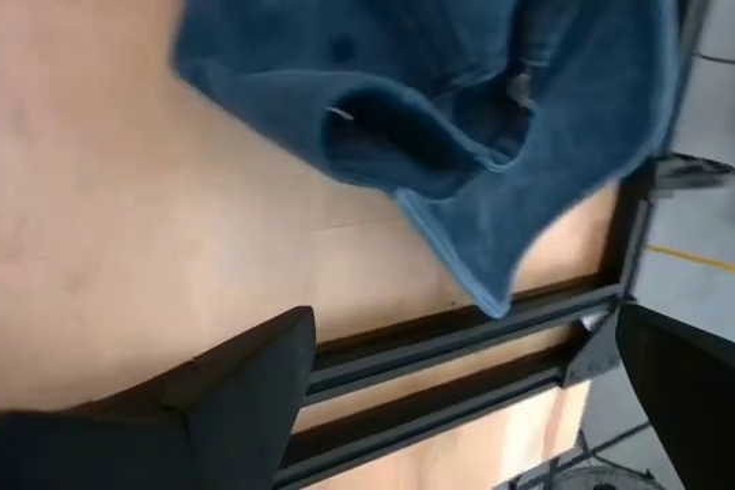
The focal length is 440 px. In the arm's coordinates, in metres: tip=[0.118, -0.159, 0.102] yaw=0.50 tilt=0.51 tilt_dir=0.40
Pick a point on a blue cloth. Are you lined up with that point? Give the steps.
Blue cloth: pixel (478, 106)
Going straight down, the gripper lands at: (323, 202)
Gap right in the picture ≈ 0.065 m
Gap up in the picture ≈ 0.041 m
Picture right, in the arm's axes = (cos(yaw), sin(yaw)) = (cos(0.50), sin(0.50)) = (0.878, 0.479)
Picture up, in the arm's axes = (-sin(yaw), cos(yaw)) = (-0.479, 0.878)
Move = gap right * picture right + gap up * picture up = 0.065 * (0.878, 0.479) + 0.041 * (-0.479, 0.878) = (0.037, 0.067) m
New position = tip + move = (0.118, -0.159) + (0.037, 0.067) = (0.155, -0.092) m
Distance to move = sqrt(0.037^2 + 0.067^2) = 0.077 m
Lined up (within 0.02 m)? 0.077 >= 0.02, so no
